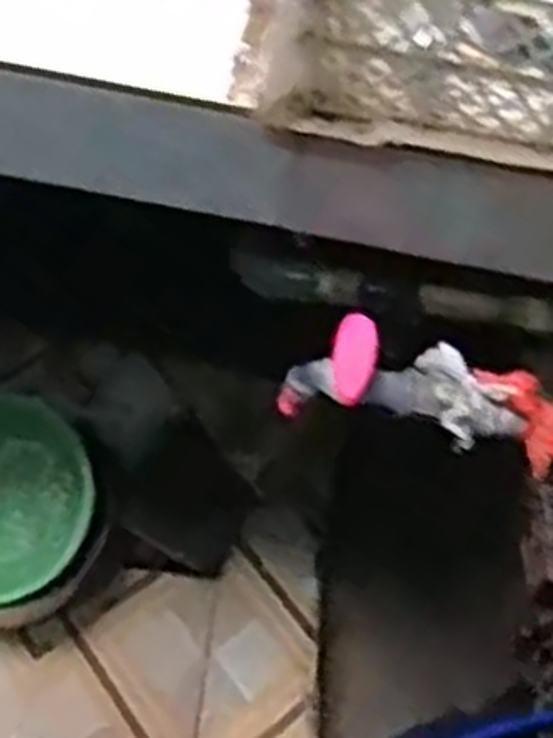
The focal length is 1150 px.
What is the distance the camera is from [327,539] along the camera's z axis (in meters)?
1.463

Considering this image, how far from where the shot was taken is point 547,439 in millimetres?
742

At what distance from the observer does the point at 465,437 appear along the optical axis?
75.1 cm

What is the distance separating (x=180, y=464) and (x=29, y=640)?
273 mm

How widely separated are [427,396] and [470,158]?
0.170 m

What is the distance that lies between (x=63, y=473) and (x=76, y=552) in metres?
0.096

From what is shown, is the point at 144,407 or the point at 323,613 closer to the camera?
the point at 323,613

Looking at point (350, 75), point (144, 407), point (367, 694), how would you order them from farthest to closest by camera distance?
point (144, 407) > point (367, 694) > point (350, 75)

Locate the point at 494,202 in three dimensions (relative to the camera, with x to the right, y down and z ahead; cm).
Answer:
(13.1, -10.1, 68.7)

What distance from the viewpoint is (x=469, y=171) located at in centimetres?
67.3

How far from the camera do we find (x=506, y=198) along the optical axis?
2.252 ft

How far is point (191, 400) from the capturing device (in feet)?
5.228

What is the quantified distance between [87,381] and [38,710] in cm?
43.5

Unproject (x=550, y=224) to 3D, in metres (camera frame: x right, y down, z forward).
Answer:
(0.168, -0.089, 0.700)

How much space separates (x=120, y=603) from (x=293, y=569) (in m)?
0.222

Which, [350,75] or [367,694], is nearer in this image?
[350,75]

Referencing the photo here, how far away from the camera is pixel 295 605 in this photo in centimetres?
145.9

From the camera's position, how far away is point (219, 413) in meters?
1.600

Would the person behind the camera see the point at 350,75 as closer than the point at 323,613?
Yes

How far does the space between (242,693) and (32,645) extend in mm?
257

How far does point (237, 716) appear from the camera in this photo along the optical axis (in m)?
1.398

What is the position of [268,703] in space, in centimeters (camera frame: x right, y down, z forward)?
(-1.1, 39.8, 141.2)

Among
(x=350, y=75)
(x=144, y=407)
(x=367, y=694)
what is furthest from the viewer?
(x=144, y=407)
